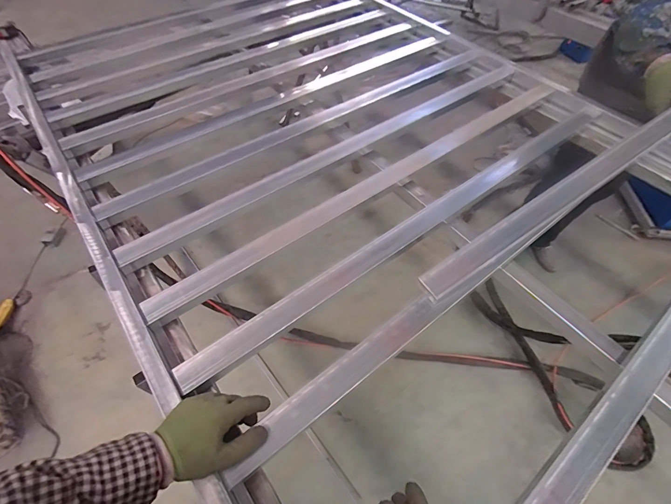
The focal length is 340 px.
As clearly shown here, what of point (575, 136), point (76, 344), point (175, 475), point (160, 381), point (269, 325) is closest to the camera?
point (175, 475)

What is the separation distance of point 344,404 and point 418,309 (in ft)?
2.566

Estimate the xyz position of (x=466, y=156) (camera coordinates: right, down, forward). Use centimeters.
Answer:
(78.3, -57.1, 205.6)

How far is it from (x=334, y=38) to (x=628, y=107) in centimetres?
99.1

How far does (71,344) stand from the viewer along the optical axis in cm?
138.9

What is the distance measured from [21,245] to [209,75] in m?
1.293

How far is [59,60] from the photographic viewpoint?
1.181 metres

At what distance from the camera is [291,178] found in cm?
81.6

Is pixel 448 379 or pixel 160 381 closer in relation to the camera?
pixel 160 381

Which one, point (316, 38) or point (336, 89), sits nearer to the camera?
point (336, 89)

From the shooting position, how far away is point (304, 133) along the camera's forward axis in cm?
94.3

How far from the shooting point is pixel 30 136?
1.011 m

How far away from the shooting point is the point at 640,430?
123.8 cm

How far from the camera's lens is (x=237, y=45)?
3.945 ft

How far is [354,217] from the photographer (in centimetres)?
183.1

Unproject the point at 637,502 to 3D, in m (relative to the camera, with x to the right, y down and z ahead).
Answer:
(0.984, 0.817, 1.120)

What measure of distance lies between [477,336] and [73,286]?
5.887 ft

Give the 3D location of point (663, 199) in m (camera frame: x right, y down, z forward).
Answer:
(1.624, -0.257, 1.698)

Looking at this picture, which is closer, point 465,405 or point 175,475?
point 175,475

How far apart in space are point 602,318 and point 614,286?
16.7cm

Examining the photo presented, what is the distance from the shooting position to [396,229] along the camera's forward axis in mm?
728

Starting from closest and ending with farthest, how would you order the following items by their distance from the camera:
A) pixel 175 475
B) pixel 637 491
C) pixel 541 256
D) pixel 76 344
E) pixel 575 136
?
pixel 175 475
pixel 575 136
pixel 637 491
pixel 76 344
pixel 541 256

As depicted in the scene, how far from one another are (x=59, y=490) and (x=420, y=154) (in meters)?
0.871
